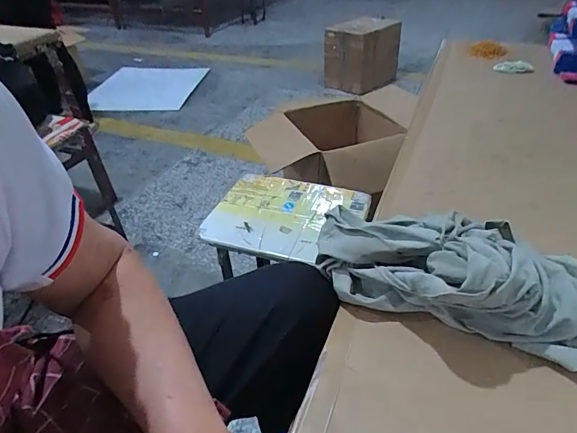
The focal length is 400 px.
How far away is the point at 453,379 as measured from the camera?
1.112 feet

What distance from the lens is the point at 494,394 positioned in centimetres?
33.1

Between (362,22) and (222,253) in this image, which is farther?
(362,22)

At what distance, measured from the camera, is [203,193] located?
175.9cm

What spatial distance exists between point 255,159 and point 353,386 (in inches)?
66.44

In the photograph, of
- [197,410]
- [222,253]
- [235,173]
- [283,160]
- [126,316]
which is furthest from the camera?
[235,173]

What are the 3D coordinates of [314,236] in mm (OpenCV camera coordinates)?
(47, 36, 720)

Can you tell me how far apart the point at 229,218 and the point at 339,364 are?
0.47 m

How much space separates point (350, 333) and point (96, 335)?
8.90 inches

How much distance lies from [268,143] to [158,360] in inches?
48.00

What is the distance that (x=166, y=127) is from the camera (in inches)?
91.10

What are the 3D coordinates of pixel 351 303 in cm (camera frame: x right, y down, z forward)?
(6.4, 8.9, 40.3)

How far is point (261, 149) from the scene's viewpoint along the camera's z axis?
1.49 m

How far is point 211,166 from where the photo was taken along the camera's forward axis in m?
1.94

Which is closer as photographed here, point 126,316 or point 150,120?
point 126,316

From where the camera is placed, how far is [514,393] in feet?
1.08

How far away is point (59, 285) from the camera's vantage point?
33.8cm

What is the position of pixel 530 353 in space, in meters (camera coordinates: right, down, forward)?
(0.217, 0.123, 0.356)

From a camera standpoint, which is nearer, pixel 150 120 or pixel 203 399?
pixel 203 399

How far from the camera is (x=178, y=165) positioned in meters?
1.93

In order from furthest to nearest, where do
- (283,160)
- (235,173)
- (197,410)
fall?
1. (235,173)
2. (283,160)
3. (197,410)

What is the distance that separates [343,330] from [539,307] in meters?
0.17

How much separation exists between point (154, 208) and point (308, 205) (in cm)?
107.9
